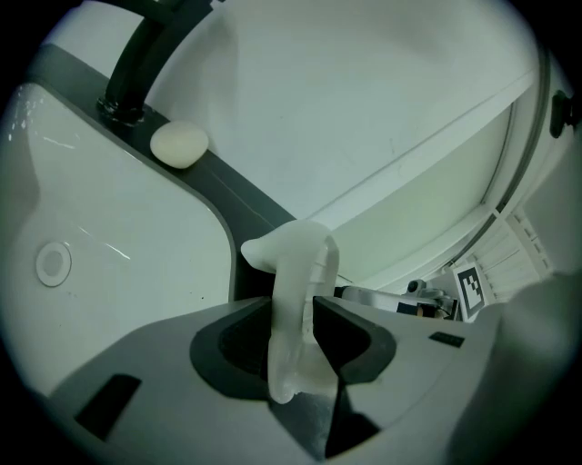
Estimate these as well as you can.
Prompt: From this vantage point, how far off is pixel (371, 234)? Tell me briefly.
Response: It's about 30.4 inches away.

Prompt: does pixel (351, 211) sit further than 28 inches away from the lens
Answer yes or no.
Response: No

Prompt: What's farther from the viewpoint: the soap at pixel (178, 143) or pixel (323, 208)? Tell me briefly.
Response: I think pixel (323, 208).

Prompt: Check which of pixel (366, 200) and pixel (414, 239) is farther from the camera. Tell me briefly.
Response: Pixel (414, 239) is more distant.

